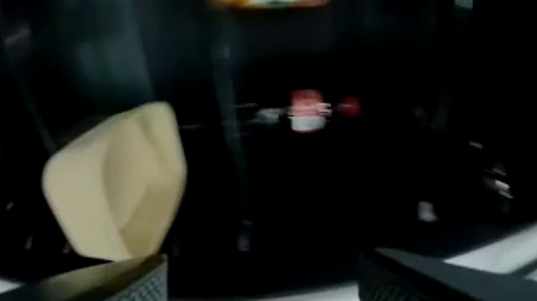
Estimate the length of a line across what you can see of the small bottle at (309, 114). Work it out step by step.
Real span ≈ 5.9 cm
Opposite edges: (309, 90), (309, 132)
Span in pixels = 132 − 90 = 42 px
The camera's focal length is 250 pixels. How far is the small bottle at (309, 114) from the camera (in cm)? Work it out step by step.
Depth = focal length × real span / span in pixels = 250 × 5.9 / 42 = 35.1 cm
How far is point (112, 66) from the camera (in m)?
0.381
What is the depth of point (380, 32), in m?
0.323
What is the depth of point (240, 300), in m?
0.218
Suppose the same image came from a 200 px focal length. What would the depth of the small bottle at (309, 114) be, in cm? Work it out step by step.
Depth = focal length × real span / span in pixels = 200 × 5.9 / 42 = 28.1 cm
